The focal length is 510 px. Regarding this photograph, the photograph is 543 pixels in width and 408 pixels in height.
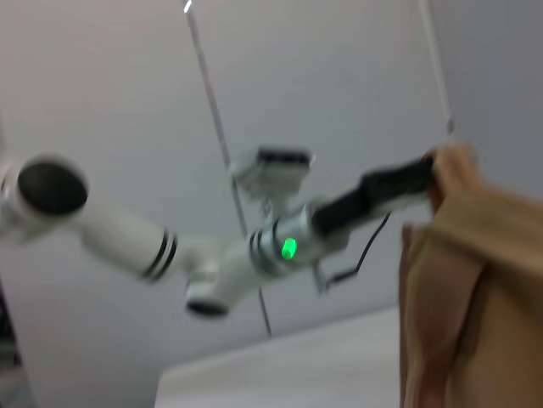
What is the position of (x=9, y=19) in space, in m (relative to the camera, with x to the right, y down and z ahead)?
(-0.417, -0.289, 0.807)

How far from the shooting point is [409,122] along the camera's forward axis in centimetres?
93.6

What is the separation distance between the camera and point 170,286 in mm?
866

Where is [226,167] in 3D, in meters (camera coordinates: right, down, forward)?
(-0.086, -0.065, 0.877)

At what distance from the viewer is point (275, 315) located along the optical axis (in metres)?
0.911

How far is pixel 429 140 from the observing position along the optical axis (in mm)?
945

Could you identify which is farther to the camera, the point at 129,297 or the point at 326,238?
the point at 129,297

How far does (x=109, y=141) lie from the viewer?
83.9 centimetres

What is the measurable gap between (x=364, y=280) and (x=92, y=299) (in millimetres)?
472

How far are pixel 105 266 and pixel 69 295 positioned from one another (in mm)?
72

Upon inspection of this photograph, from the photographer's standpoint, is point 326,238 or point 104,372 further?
point 104,372

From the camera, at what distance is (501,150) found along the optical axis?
87.3cm

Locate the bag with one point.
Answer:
[462, 290]

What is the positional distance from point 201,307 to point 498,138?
1.911 ft

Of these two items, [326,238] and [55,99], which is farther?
[55,99]

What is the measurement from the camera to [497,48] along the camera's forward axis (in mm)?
826

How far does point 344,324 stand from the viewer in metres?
0.920

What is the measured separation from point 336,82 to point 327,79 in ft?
0.059
